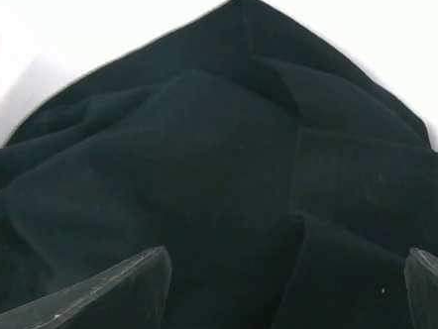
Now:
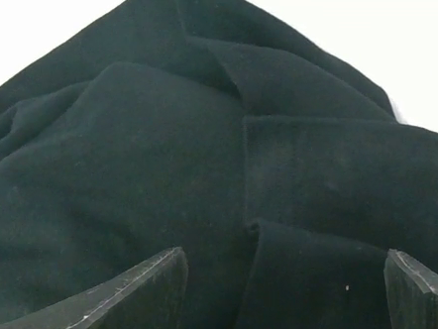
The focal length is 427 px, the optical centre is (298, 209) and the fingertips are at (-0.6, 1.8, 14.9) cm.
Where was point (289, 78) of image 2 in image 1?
[342, 101]
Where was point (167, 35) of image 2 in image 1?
[236, 52]
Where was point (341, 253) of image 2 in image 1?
[377, 256]
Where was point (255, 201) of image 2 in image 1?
[300, 204]
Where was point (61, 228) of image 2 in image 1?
[128, 210]
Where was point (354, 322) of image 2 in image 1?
[382, 324]
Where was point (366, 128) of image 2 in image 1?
[405, 152]
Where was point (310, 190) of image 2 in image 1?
[351, 200]
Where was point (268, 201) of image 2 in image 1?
[312, 205]
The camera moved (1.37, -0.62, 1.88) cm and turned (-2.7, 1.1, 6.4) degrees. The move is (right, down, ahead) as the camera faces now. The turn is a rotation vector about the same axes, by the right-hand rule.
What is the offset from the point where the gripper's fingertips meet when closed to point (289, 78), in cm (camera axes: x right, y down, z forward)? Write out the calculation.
Match in image 1: (342, 101)
Lens distortion: small
With the camera's turn undone = (342, 101) rotated by (2.7, -1.1, -6.4) degrees = (321, 76)
Disparity in x = 321 - 289 = 32 px
Pixels from centre = 321 - 298 = 23 px
Depth = (focal length · move right - pixels from centre · move ahead) / disparity = (427 · 1.37 - 23 · 1.88) / 32 = (584.99 - 43.24) / 32 = 541.75 / 32 = 16.9 cm
Right of the camera = (x - centre x) · depth / focal length = (289 - 298) · 16.9 / 427 = -0.4 cm
Down from the camera = (y - centre y) · depth / focal length = (78 - 209) · 16.9 / 427 = -5.2 cm
From the fingertips = (right, down, depth) - fingertips = (-0.4, -5.2, 16.9) - (-0.6, 1.8, 14.9) = (0.2, -7.0, 2.0) cm
Between the fingers? no
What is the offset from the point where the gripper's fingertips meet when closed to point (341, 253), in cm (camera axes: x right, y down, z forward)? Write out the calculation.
Match in image 1: (377, 256)
Lens distortion: small
With the camera's turn undone = (377, 256) rotated by (2.7, -1.1, -6.4) degrees = (372, 227)
Disparity in x = 372 - 341 = 31 px
Pixels from centre = 372 - 298 = 74 px
Depth = (focal length · move right - pixels from centre · move ahead) / disparity = (427 · 1.37 - 74 · 1.88) / 31 = (584.99 - 139.12) / 31 = 445.87 / 31 = 14.4 cm
Right of the camera = (x - centre x) · depth / focal length = (341 - 298) · 14.4 / 427 = 1.5 cm
Down from the camera = (y - centre y) · depth / focal length = (253 - 209) · 14.4 / 427 = 1.5 cm
From the fingertips = (right, down, depth) - fingertips = (1.5, 1.5, 14.4) - (-0.6, 1.8, 14.9) = (2.1, -0.3, -0.5) cm
Between the fingers? maybe
